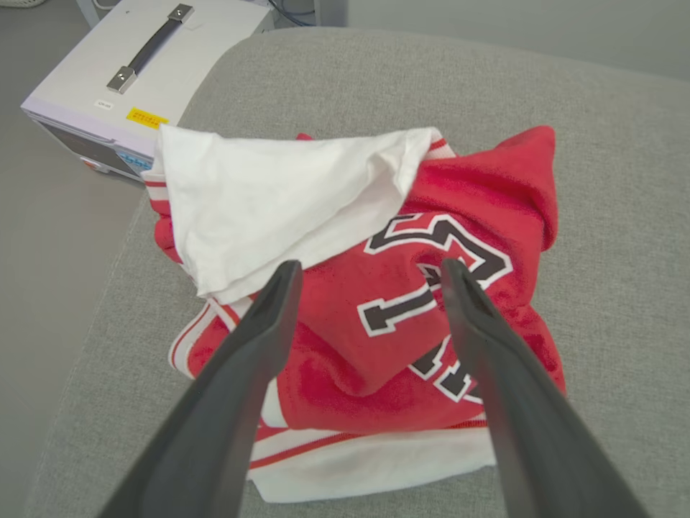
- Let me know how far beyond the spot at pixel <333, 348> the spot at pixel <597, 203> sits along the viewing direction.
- 81 mm
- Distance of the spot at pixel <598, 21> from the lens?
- 431 mm
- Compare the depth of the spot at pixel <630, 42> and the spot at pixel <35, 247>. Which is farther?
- The spot at pixel <35, 247>
